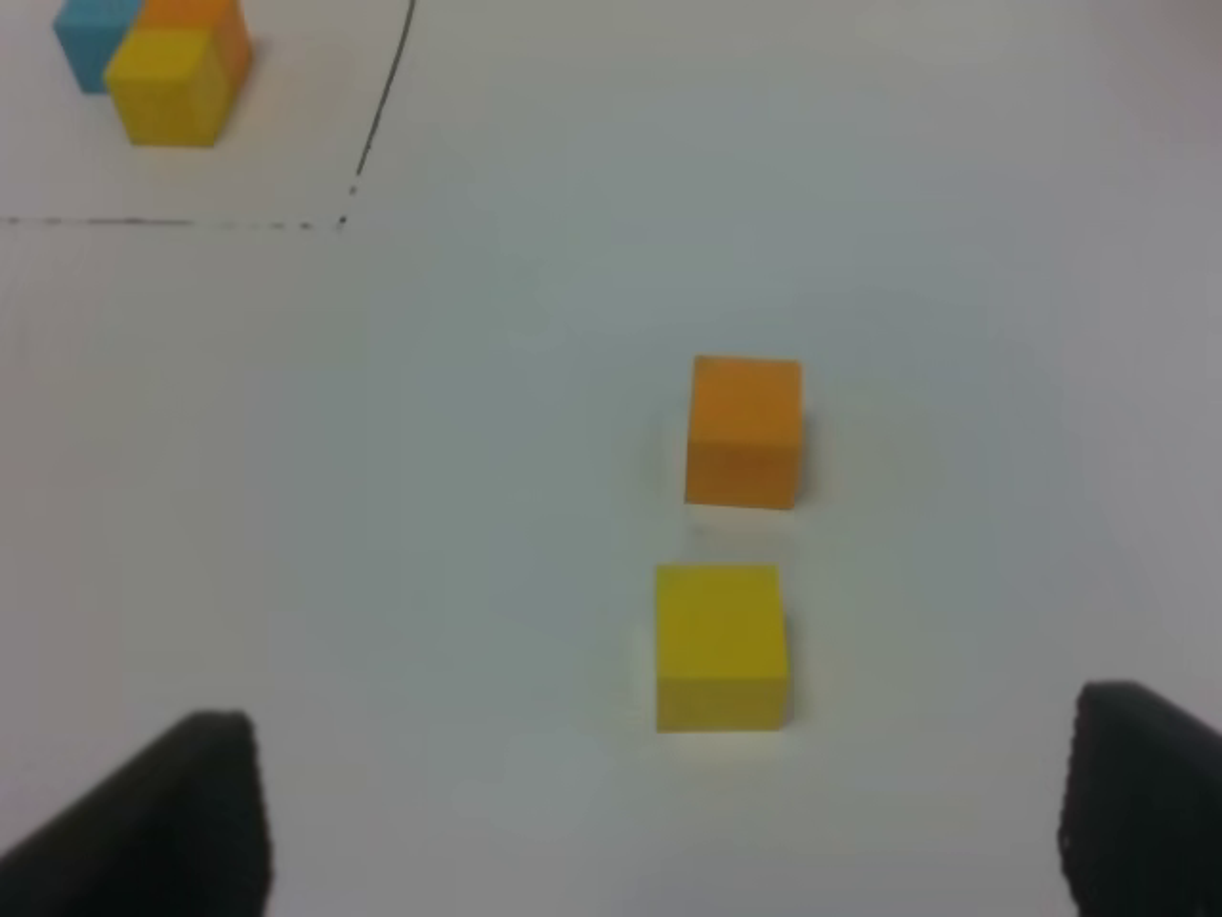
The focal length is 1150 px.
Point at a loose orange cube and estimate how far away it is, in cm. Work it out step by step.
Position in the image: (743, 432)
Edges: (741, 507), (750, 358)
Size in pixels = √((750 - 741)² + (507 - 358)²) = 149 px
True size ≈ 5.5 cm
Depth = focal length · true size / size in pixels = 1150 · 5.5 / 149 = 42.4 cm
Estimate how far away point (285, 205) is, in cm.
55.0
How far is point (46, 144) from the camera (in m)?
0.593
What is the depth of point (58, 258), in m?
0.536
